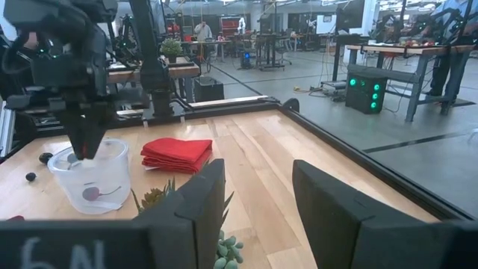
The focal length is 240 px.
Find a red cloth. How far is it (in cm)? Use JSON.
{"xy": [172, 154], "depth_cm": 48.0}
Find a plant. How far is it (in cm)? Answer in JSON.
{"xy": [172, 48], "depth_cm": 246.7}
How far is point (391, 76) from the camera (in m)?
3.20
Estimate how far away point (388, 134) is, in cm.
272.5
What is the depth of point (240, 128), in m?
0.70
